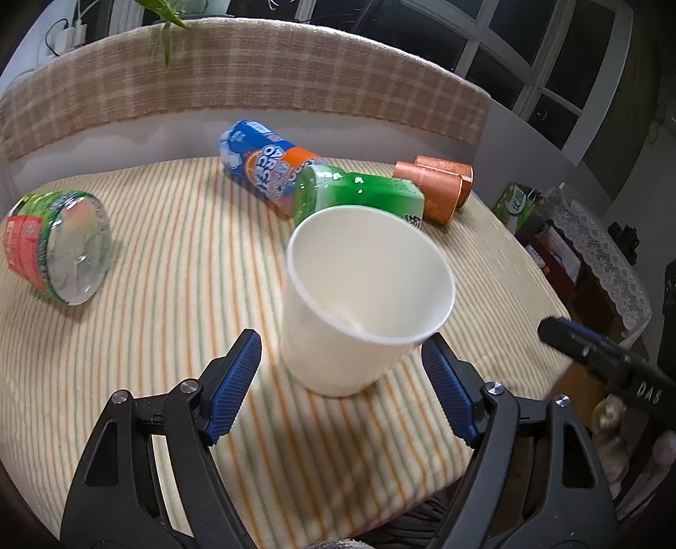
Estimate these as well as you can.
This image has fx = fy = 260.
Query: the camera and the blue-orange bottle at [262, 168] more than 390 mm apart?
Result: no
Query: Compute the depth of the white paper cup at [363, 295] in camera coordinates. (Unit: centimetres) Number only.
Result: 15.6
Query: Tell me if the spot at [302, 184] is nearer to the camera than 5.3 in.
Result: no
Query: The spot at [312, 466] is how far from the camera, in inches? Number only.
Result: 4.7
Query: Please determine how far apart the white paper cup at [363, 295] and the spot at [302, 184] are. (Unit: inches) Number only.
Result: 4.5
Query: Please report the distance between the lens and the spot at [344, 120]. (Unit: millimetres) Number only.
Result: 367
